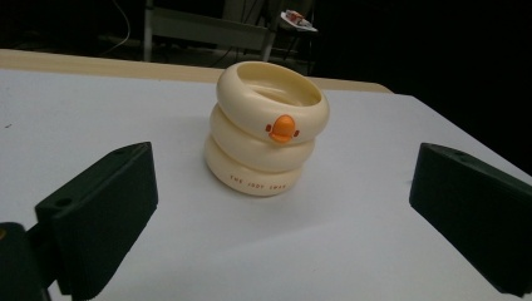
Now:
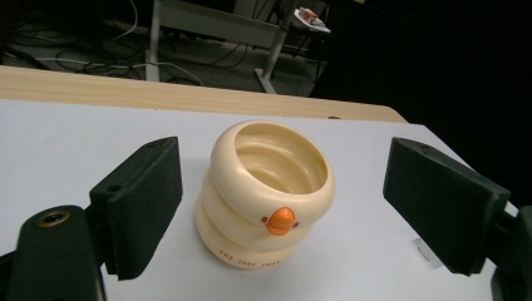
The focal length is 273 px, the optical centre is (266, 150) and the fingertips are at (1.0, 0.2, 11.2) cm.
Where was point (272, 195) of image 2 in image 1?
[274, 107]
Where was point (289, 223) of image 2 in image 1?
[290, 130]
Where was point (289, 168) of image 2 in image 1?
[285, 101]
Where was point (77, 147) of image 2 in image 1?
[89, 107]
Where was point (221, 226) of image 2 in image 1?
[229, 149]
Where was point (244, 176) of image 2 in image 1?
[249, 97]
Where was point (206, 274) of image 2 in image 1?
[218, 200]
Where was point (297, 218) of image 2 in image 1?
[298, 127]
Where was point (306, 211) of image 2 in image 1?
[305, 122]
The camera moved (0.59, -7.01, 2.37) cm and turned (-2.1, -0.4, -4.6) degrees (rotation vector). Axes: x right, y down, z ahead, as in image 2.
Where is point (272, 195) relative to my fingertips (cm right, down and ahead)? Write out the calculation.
Match in image 1: (274, 107)
Lens distortion: small
Corrected for the turn = (274, 107) rotated by (2.1, 0.4, 4.6) degrees = (280, 98)
Shift in y = 98 − 195 = -97 px
Pixels from centre = 98 − 150 = -52 px
Depth = (focal length × move down − pixels from centre × move ahead) / shift = (273 × (-7.01) − (-52) × 2.37) / (-97) = (-1913.73 − (-123.24)) / (-97) = -1790.49 / (-97) = 18.5 cm
Right of the camera = (x − centre x) × depth / focal length = (272 − 266) × 18.5 / 273 = 0.4 cm
Down from the camera = (y − centre y) × depth / focal length = (195 − 150) × 18.5 / 273 = 3.0 cm
From the fingertips = (right, down, depth) − fingertips = (0.4, 3.0, 18.5) − (1.0, 0.2, 11.2) = (-0.6, 2.8, 7.3) cm
If I closed now, would that point be between the fingertips? no
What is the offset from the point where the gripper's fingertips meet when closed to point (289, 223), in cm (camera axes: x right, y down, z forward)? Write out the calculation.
Match in image 1: (290, 130)
Lens distortion: small
Corrected for the turn = (290, 130) rotated by (2.1, 0.4, 4.6) degrees = (294, 122)
Shift in y = 122 − 223 = -101 px
Pixels from centre = 122 − 150 = -28 px
Depth = (focal length × move down − pixels from centre × move ahead) / shift = (273 × (-7.01) − (-28) × 2.37) / (-101) = (-1913.73 − (-66.36)) / (-101) = -1847.37 / (-101) = 18.3 cm
Right of the camera = (x − centre x) × depth / focal length = (289 − 266) × 18.3 / 273 = 1.5 cm
Down from the camera = (y − centre y) × depth / focal length = (223 − 150) × 18.3 / 273 = 4.9 cm
From the fingertips = (right, down, depth) − fingertips = (1.5, 4.9, 18.3) − (1.0, 0.2, 11.2) = (0.5, 4.7, 7.1) cm
If I closed now, would that point be between the fingertips? no
